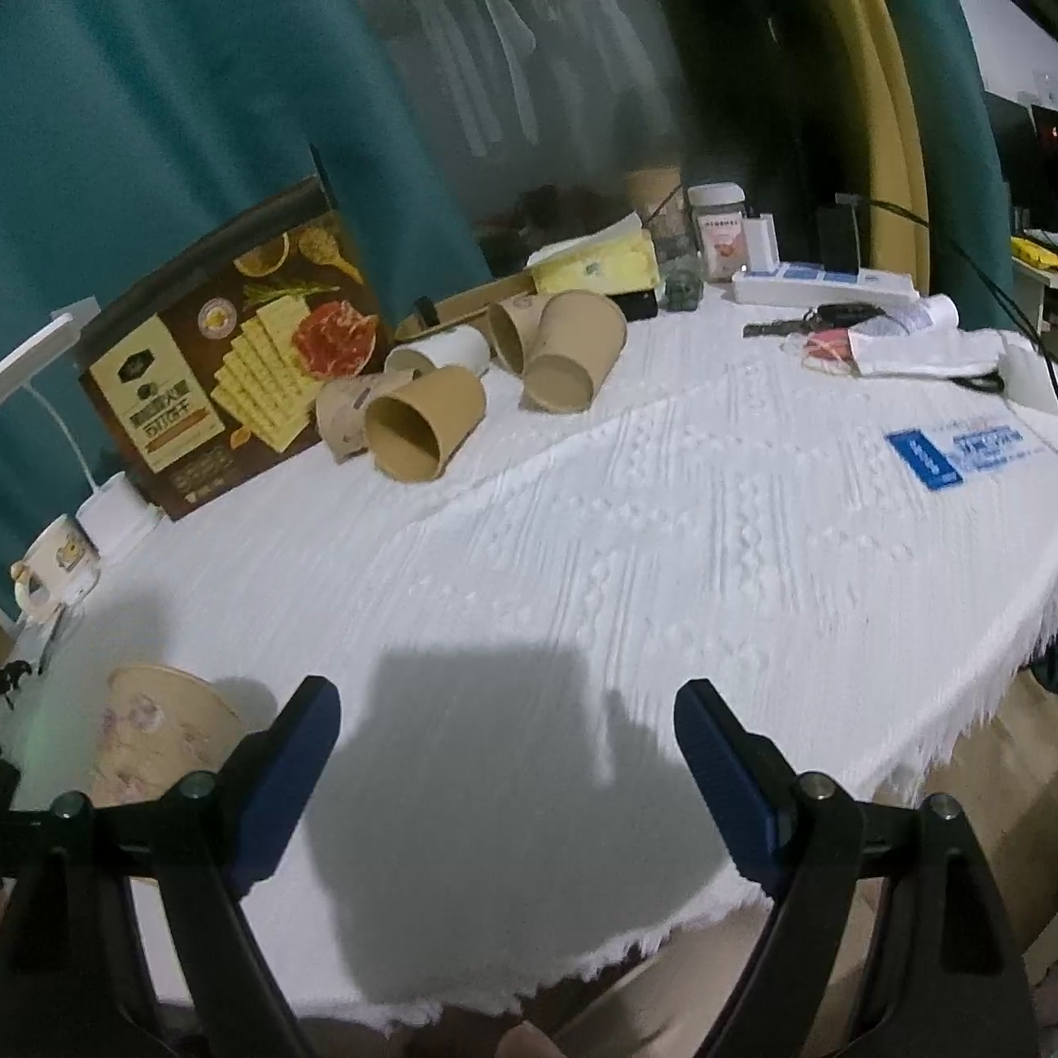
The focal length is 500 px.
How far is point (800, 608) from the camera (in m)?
0.18
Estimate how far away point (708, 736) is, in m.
0.09
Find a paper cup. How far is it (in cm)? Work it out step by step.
Position in the image: (417, 446)
Endpoints: (374, 455), (485, 398)
Size in the image = sqrt((485 - 374)^2 + (455 - 398)^2) = 125 px
Actual size: about 9.4 cm
Distance from the camera = focal length * actual size / size in the image = 500 * 9.4 / 125 = 37.6 cm
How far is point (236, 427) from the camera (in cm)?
45.6
